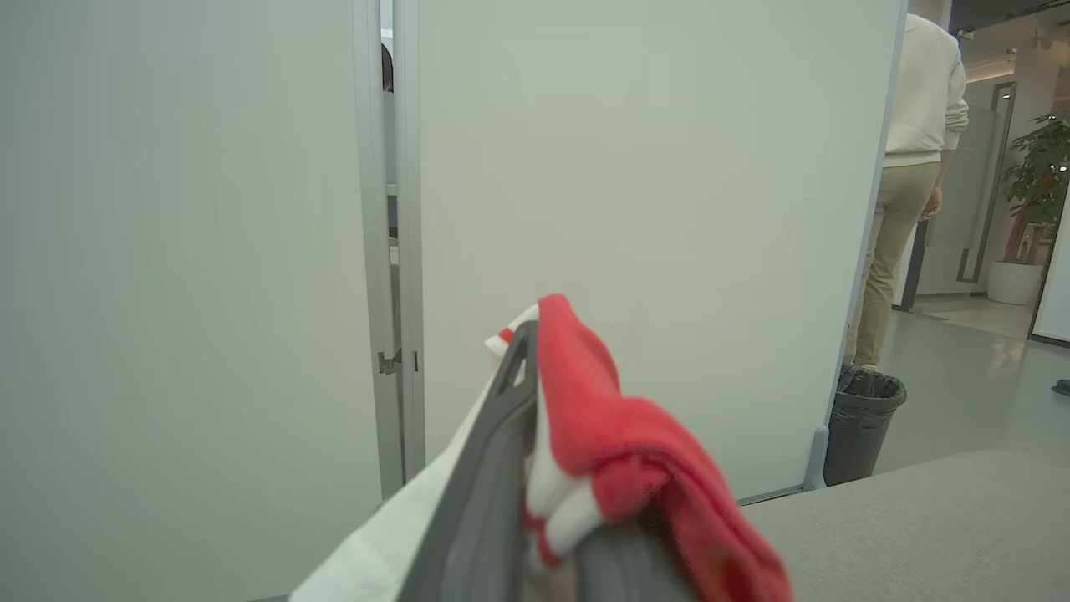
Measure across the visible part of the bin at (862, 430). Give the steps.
True size: about 14.1 cm
Opposite edges: (829, 423), (885, 435)
Size in pixels = sqrt((885 - 829)^2 + (435 - 423)^2) = 57 px
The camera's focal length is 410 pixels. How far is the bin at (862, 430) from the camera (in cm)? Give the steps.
Distance = focal length * true size / size in pixels = 410 * 14.1 / 57 = 101.4 cm
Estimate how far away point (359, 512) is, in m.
0.697
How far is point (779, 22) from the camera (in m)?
0.743
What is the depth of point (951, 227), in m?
3.099
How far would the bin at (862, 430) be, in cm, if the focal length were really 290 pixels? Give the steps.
Distance = focal length * true size / size in pixels = 290 * 14.1 / 57 = 71.7 cm
